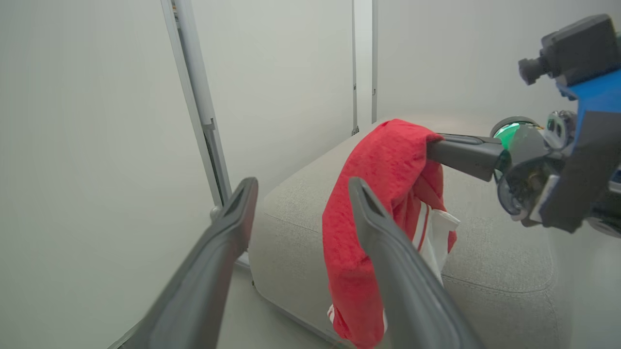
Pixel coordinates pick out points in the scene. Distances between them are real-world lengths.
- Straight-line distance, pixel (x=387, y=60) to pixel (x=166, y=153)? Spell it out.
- One thousand eighty-one millimetres
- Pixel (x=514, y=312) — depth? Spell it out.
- Two hundred seventy-two millimetres
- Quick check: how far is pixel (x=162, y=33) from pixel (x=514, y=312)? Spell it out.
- Eight hundred five millimetres
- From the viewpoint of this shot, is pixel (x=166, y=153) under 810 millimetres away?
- Yes
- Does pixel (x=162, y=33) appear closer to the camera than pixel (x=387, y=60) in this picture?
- Yes
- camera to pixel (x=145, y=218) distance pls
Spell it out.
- Five hundred fifty-four millimetres
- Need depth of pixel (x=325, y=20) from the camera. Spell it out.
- One thousand ninety-five millimetres
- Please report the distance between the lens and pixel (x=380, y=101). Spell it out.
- One thousand two hundred eighty-five millimetres
